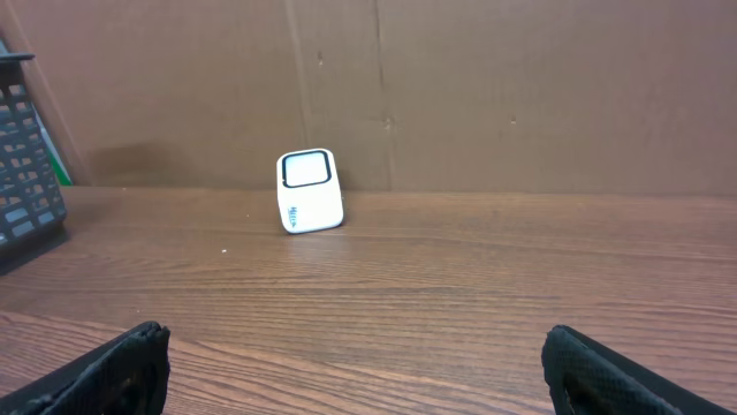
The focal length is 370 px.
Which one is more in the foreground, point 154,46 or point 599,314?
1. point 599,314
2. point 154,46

1

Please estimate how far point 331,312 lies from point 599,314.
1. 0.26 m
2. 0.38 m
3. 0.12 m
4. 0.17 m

1

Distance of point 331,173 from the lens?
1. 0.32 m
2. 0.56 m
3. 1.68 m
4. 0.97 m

2

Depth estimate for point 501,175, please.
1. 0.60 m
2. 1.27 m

1

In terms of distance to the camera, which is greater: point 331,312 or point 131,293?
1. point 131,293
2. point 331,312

1

